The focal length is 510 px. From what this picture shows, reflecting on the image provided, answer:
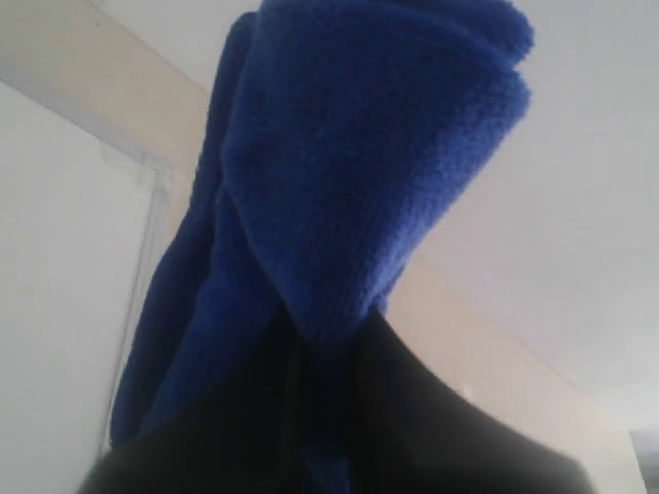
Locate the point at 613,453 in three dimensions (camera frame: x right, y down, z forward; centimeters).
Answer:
(69.9, 56.1, 125.2)

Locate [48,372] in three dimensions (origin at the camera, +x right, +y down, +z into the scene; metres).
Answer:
(-0.152, 0.081, 0.279)

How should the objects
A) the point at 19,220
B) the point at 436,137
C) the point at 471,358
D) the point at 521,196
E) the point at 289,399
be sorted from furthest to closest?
the point at 471,358
the point at 521,196
the point at 19,220
the point at 436,137
the point at 289,399

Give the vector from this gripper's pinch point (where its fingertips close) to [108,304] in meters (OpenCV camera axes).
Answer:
(-0.140, 0.019, 0.203)

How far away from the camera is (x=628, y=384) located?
1.148m

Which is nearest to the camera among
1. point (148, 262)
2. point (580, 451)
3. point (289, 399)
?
point (289, 399)

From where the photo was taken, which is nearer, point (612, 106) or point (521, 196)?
point (612, 106)

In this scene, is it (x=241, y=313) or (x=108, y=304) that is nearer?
(x=241, y=313)

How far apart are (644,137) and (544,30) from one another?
0.179 m

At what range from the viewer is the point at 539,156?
1.756ft

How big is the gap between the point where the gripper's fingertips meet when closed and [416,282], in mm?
597

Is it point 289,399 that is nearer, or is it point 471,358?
point 289,399

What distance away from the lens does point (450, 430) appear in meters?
0.065

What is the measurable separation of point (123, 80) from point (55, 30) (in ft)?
0.183

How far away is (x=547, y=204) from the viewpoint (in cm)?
60.4

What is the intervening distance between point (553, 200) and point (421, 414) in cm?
58.5

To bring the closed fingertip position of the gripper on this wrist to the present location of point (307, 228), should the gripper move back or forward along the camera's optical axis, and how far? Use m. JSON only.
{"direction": "back", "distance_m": 0.020}

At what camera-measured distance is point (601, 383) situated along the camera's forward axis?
1149 millimetres

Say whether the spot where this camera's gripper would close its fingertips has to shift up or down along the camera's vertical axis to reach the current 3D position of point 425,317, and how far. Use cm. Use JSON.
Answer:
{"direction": "down", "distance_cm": 9.4}

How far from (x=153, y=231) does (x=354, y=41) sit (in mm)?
306

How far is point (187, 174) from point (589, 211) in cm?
46.9

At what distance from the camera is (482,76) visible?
95 millimetres

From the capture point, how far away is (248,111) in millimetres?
108

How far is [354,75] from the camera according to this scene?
9.8cm

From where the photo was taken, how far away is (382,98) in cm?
9.7

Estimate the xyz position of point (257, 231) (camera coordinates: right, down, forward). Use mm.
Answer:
(-14, 1, 105)

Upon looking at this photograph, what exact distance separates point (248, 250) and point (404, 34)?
0.054 m
